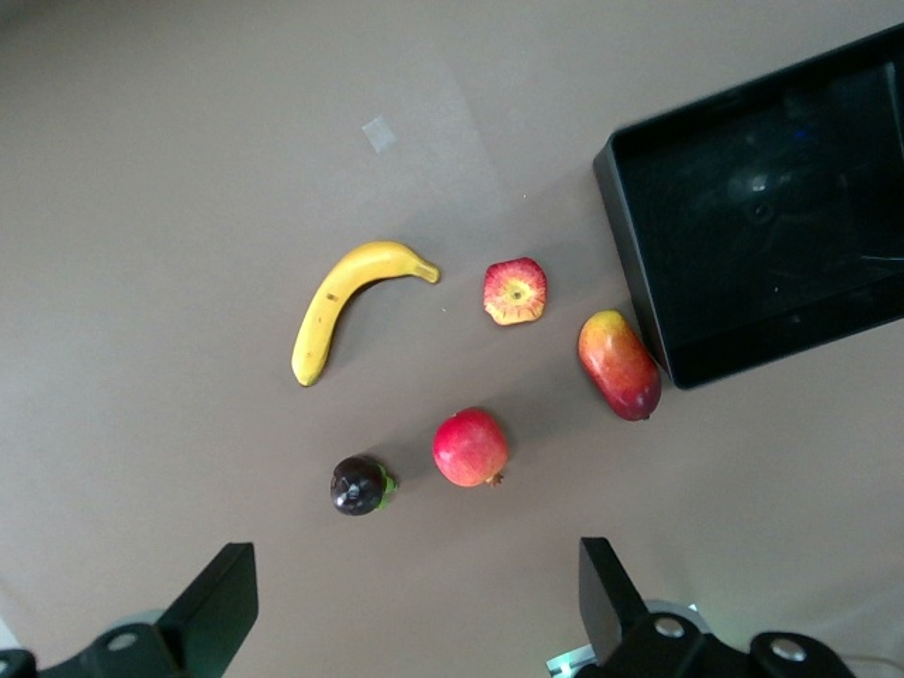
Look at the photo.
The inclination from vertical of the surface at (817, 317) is 3 degrees.
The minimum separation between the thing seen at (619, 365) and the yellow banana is 6.1 inches.
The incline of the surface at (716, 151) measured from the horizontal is 0 degrees.
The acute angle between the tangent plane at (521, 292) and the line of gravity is 85 degrees.
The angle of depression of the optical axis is 79 degrees.
